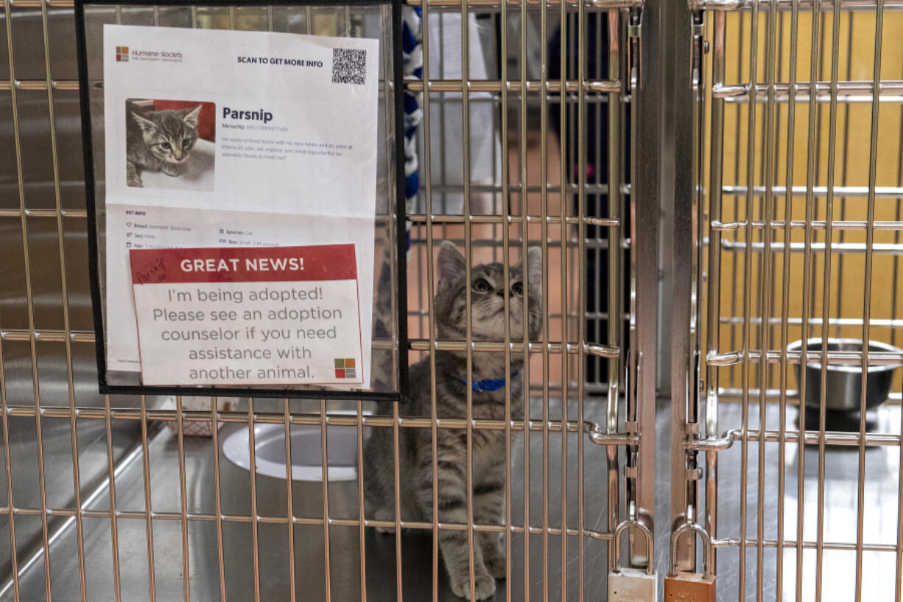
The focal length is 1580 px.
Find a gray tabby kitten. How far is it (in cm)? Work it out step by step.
Location: (456, 410)
Endpoints: (454, 591), (486, 266)
Apparent size = √((486 - 454)² + (591 - 266)²) = 327 px
Physical size ≈ 31.6 cm
Depth = focal length × physical size / apparent size = 1580 × 31.6 / 327 = 152.7 cm
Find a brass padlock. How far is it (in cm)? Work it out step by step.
Location: (688, 579)
Endpoints: (688, 601), (695, 525)
Apparent size = √((695 - 688)² + (601 - 525)²) = 76 px
Physical size ≈ 6.0 cm
Depth = focal length × physical size / apparent size = 1580 × 6.0 / 76 = 124.7 cm
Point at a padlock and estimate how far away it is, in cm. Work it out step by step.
Location: (632, 577)
Endpoints: (630, 521), (633, 601)
Apparent size = √((633 - 630)² + (601 - 521)²) = 80 px
Physical size ≈ 6.2 cm
Depth = focal length × physical size / apparent size = 1580 × 6.2 / 80 = 122.5 cm
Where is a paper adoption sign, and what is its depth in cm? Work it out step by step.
Location: (236, 182)
Endpoints: (230, 382), (241, 32)
Apparent size = √((241 - 230)² + (382 - 32)²) = 350 px
Physical size ≈ 25.5 cm
Depth = focal length × physical size / apparent size = 1580 × 25.5 / 350 = 115.1 cm
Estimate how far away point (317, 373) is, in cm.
118.9
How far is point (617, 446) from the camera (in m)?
1.196
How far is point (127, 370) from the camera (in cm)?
121.0
